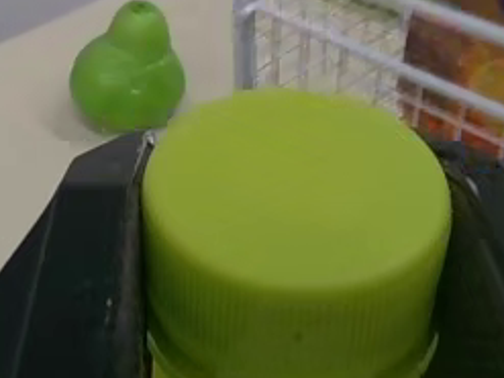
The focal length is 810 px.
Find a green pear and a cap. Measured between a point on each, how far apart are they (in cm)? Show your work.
Green pear: at (125, 80), depth ~ 50.5 cm
Cap: at (292, 207), depth ~ 7.8 cm
Difference across the image ~ 6.0 cm
Depth difference = 50.5 - 7.8 = 42.7 cm
Distance = sqrt(difference across the image**2 + depth difference**2) = sqrt(6.0**2 + 42.7**2) = 43.1 cm
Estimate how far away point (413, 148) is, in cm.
8.5
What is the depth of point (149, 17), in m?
0.507
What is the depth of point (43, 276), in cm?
6.8
